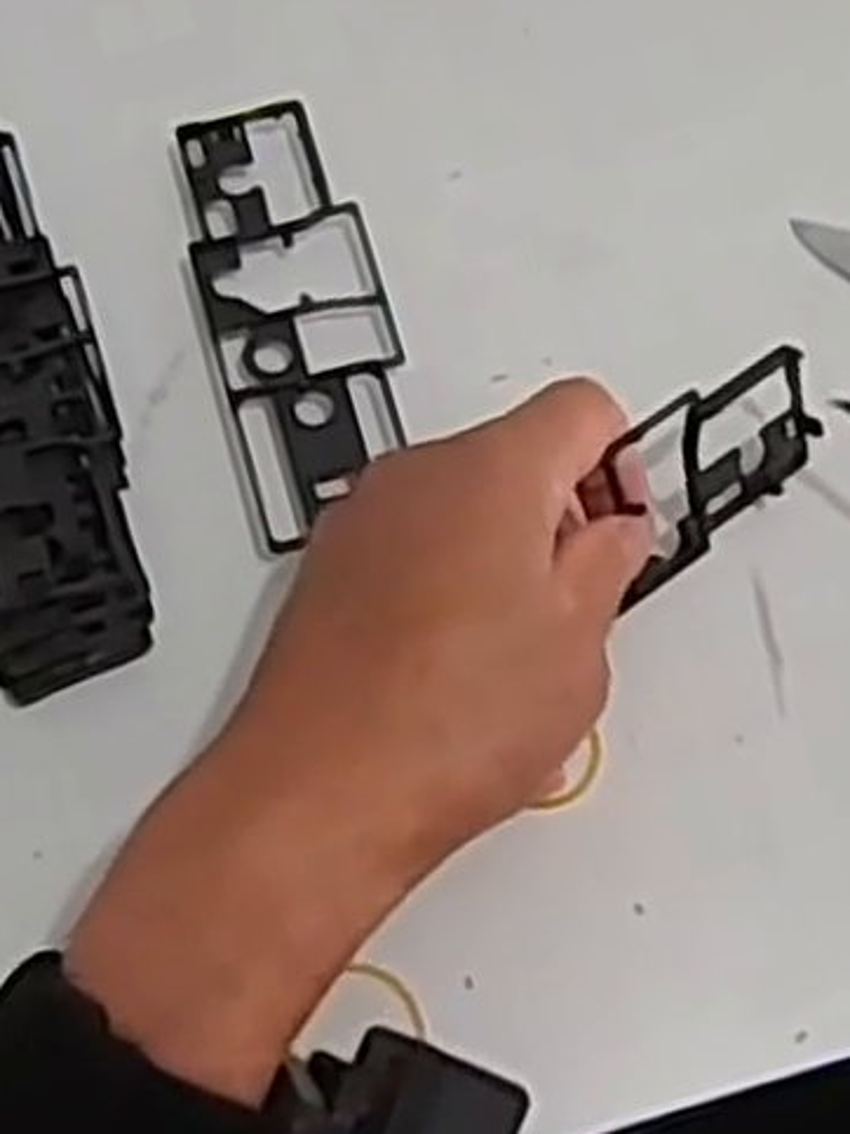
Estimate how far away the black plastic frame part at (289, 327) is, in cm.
44.3
